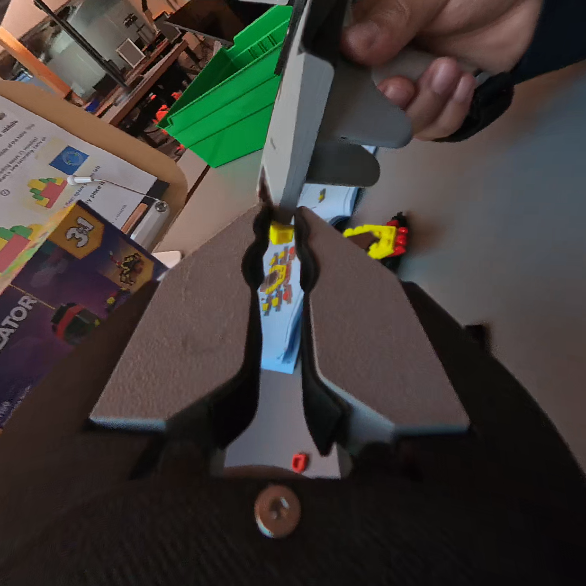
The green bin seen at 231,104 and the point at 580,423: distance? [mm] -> about 434 millimetres
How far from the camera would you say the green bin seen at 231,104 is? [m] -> about 0.432 metres
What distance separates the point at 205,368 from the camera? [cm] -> about 7.5 centimetres
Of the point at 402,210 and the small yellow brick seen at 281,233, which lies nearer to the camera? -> the small yellow brick seen at 281,233
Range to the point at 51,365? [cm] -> about 24.4 centimetres
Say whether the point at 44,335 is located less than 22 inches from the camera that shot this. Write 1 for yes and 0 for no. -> 1
